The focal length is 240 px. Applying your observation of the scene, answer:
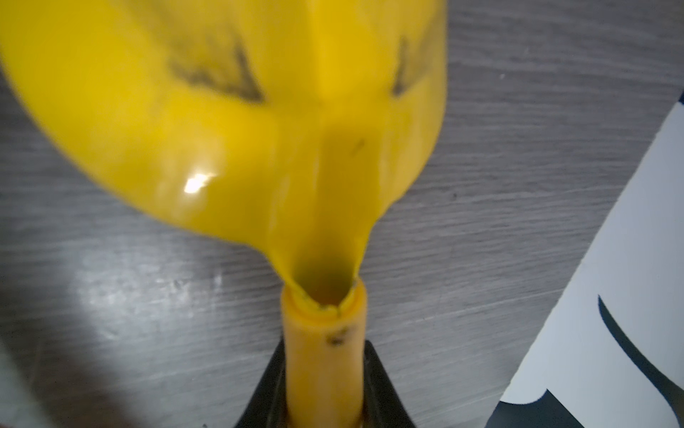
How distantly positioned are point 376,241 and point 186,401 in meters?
0.10

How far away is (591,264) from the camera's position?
0.442ft

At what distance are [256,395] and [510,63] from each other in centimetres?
11.9

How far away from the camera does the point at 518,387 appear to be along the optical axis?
0.588 ft

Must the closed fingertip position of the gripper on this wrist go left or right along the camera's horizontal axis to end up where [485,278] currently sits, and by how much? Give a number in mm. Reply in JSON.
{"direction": "right", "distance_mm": 71}

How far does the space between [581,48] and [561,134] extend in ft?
0.09

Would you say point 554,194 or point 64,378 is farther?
point 554,194

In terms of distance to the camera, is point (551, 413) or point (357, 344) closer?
point (357, 344)

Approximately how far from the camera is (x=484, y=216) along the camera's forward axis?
9.7 centimetres

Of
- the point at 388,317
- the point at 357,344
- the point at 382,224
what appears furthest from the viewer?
the point at 388,317

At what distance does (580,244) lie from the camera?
123 millimetres

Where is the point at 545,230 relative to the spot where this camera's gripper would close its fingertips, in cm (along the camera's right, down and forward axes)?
(9.8, -4.4, 1.6)

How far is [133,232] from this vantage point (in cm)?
6.4

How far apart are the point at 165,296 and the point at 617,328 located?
29.0cm

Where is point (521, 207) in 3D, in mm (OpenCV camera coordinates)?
(79, -3, 100)

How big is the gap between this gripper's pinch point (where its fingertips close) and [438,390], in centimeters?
9.4

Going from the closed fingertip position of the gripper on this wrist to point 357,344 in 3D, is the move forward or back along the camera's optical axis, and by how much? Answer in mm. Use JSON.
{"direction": "back", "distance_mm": 32}

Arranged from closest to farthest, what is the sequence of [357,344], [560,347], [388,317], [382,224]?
1. [357,344]
2. [382,224]
3. [388,317]
4. [560,347]

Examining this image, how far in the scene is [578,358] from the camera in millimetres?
184

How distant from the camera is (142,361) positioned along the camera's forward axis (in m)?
0.08

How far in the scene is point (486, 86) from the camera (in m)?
0.07

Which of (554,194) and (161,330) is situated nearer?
(161,330)

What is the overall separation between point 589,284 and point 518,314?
5.2 cm

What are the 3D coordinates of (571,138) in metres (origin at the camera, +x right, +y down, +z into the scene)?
(0.093, -0.028, 0.092)

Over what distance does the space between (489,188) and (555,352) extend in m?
0.16

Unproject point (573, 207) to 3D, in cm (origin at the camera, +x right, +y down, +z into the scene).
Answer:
(11.1, -0.3, 11.0)

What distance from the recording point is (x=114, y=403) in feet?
0.28
